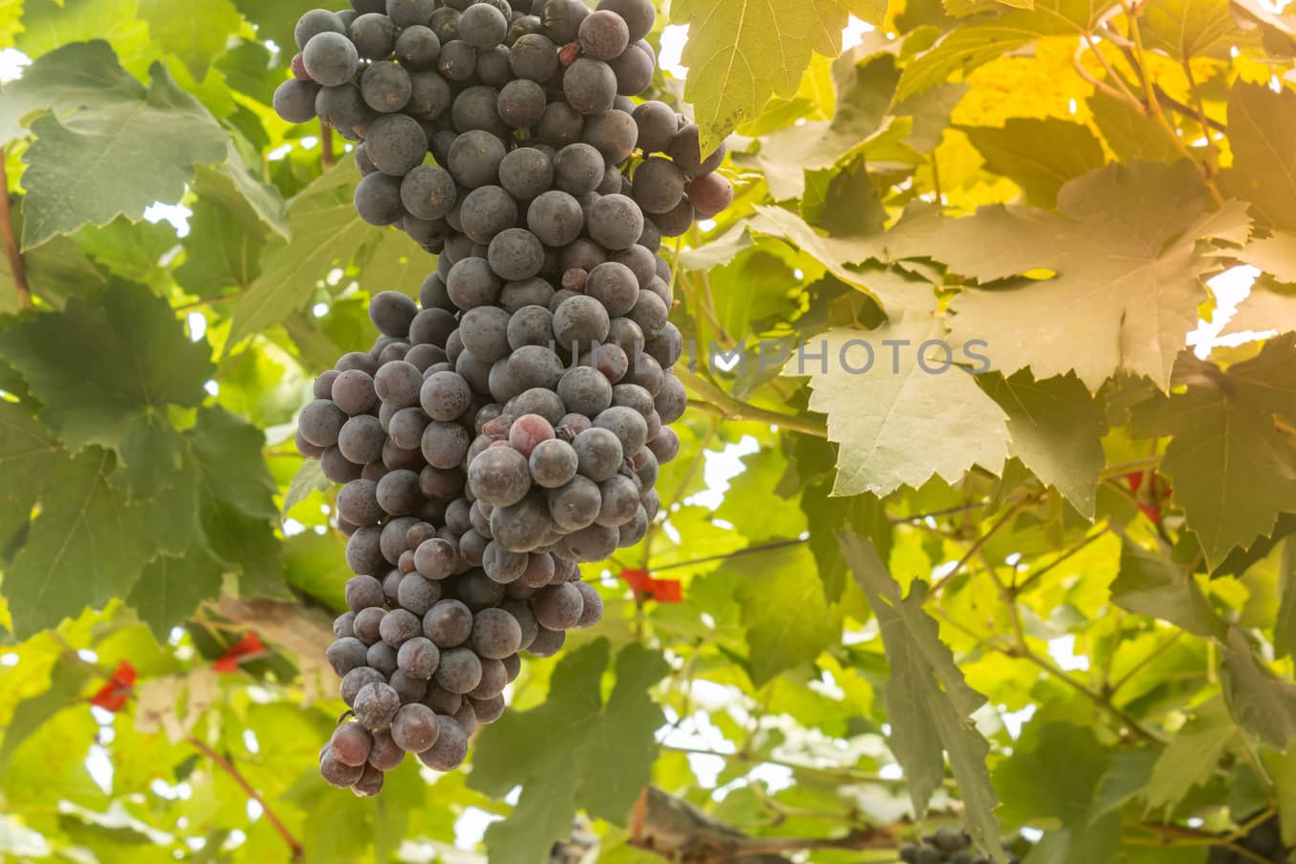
Prompt: Which has more distance from the camera: the green grape leaf at (1096, 275) or the grape bunch at (495, 332)?
Response: the green grape leaf

